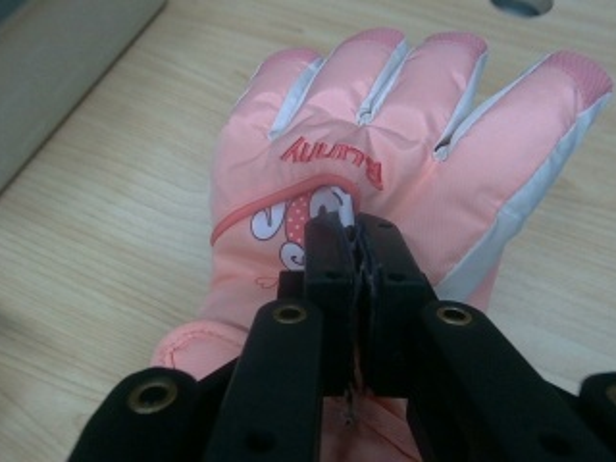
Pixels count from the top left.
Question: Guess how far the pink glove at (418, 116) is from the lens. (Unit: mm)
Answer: About 125 mm

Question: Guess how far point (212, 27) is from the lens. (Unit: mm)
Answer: About 314 mm

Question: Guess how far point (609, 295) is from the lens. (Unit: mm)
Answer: About 215 mm

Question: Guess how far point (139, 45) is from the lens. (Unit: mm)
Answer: About 306 mm

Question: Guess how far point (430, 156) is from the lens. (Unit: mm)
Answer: About 122 mm

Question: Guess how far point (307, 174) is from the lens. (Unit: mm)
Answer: About 121 mm

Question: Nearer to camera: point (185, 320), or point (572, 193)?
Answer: Point (185, 320)

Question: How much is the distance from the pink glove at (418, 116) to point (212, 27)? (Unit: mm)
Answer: About 247 mm

